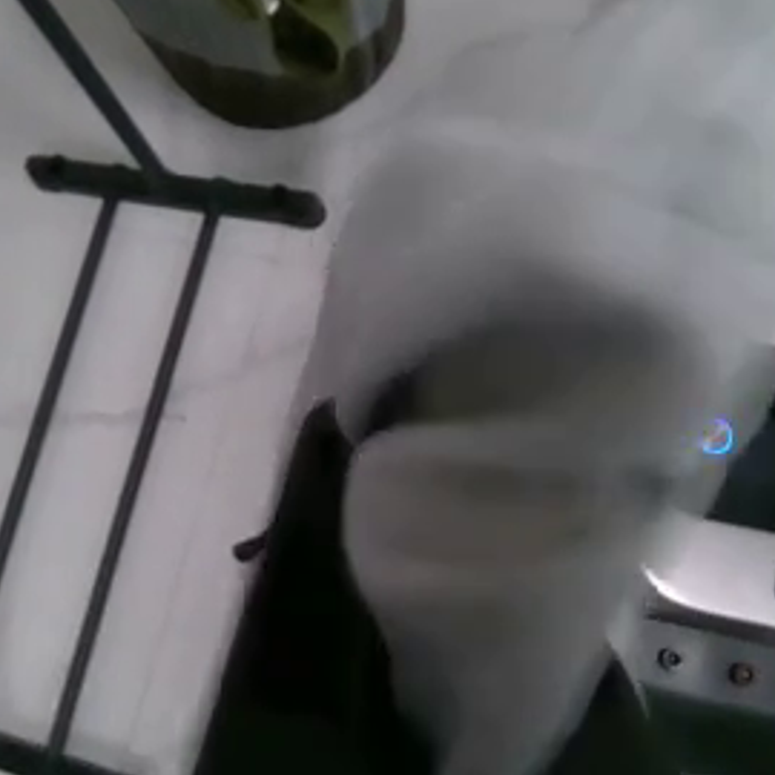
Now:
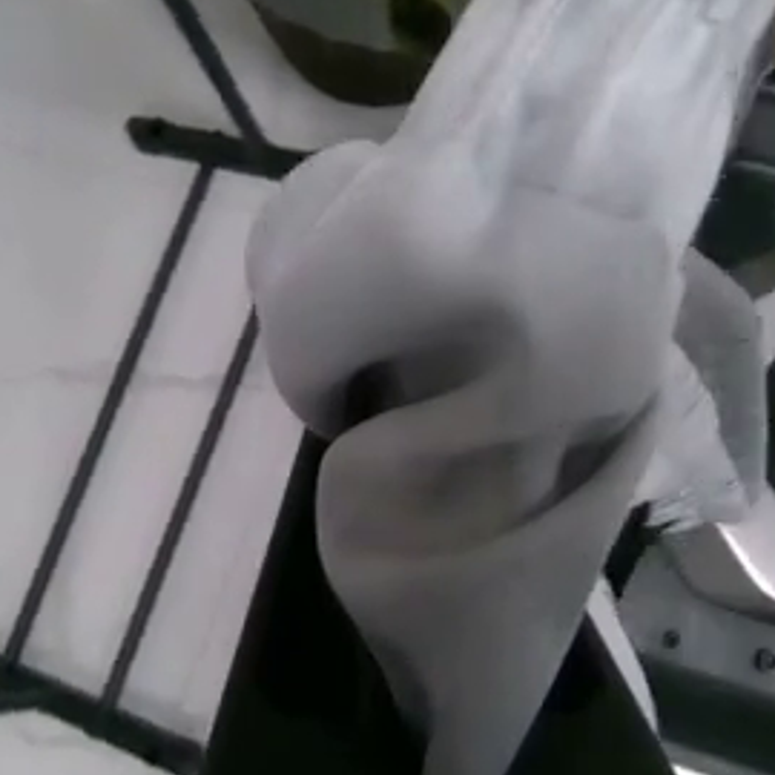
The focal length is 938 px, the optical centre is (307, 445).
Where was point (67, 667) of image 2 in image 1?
[10, 718]
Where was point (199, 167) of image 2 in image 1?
[102, 201]
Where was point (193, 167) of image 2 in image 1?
[97, 202]
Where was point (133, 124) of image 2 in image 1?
[32, 163]
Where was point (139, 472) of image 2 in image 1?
[66, 513]
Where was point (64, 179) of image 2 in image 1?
out of view
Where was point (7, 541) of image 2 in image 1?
out of view
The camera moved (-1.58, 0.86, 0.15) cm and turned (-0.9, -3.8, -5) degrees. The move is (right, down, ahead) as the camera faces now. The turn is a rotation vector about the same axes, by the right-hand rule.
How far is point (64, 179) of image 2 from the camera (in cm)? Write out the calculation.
Match in image 1: out of view, so can't triangulate
Estimated depth ≈ 127.9 cm
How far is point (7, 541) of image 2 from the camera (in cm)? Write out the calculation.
Match in image 1: out of view, so can't triangulate
Estimated depth ≈ 117.7 cm
